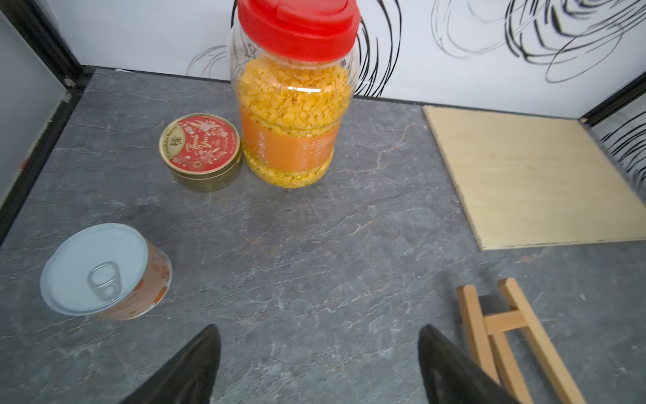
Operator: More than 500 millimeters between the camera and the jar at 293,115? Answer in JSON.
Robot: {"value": false}
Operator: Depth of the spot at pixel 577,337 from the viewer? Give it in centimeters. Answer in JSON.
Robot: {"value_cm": 32.3}
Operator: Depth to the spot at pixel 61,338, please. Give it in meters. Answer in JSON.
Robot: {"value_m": 0.217}
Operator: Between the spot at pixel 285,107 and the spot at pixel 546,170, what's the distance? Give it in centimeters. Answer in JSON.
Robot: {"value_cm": 55.6}
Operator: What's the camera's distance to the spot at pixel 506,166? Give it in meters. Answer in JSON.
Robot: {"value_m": 0.446}
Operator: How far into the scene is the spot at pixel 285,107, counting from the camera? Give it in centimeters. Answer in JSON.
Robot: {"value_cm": 22.3}
